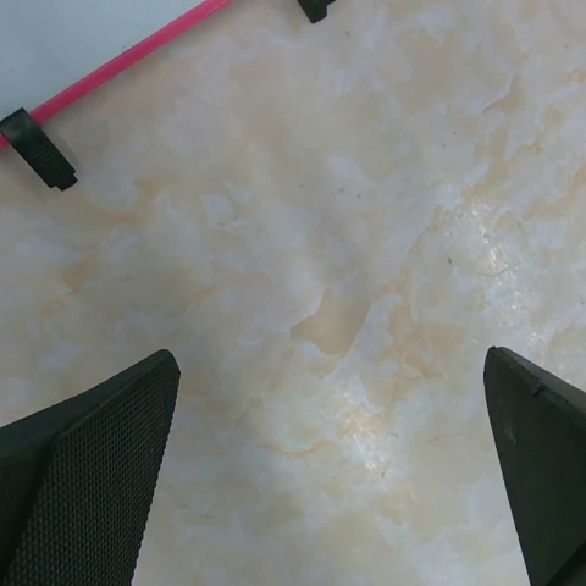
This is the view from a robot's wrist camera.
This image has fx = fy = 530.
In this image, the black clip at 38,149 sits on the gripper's left.
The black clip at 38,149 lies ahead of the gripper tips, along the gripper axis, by 10.0 cm.
